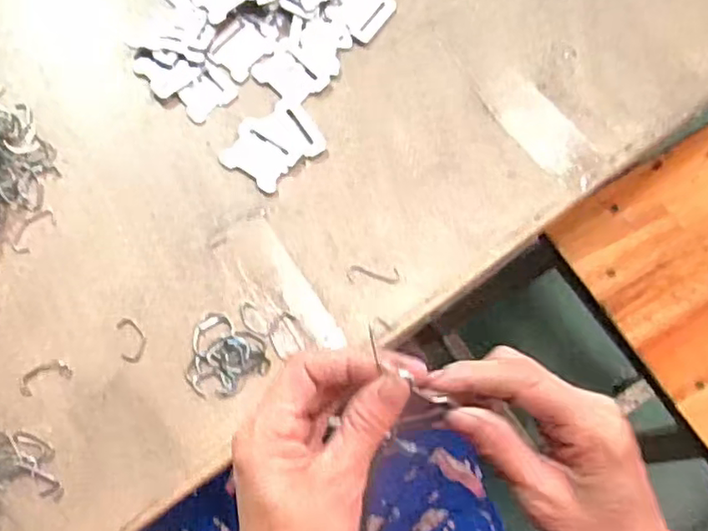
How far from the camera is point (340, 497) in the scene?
26.4 centimetres

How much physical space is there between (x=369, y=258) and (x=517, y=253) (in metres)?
0.111

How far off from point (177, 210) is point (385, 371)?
0.816 feet

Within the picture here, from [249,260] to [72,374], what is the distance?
0.148 meters

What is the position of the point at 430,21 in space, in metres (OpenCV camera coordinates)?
(0.063, -0.209, 0.532)

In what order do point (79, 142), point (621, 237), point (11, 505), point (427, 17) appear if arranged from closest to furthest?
point (11, 505) → point (79, 142) → point (427, 17) → point (621, 237)

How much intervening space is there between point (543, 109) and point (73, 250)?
1.271ft

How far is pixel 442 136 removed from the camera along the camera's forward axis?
19.70 inches

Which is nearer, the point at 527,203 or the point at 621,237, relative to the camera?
the point at 527,203

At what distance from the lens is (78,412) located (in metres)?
0.411

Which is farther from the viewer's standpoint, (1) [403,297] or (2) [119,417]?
(1) [403,297]

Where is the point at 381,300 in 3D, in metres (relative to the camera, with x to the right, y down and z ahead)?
(0.019, 0.025, 0.461)

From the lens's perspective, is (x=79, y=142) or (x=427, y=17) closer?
(x=79, y=142)

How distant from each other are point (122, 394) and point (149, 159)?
0.180 metres

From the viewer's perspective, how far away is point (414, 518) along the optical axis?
2.182 feet

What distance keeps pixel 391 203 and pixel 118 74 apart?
245 millimetres

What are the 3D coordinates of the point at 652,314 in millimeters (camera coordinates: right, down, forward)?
(291, 47, 657)

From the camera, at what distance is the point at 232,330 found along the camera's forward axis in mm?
438

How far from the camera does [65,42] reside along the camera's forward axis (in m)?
0.491

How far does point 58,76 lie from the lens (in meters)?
0.480

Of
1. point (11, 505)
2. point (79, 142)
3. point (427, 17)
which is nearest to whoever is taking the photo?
point (11, 505)

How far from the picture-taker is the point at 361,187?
0.480m

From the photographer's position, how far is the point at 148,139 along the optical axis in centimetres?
47.4
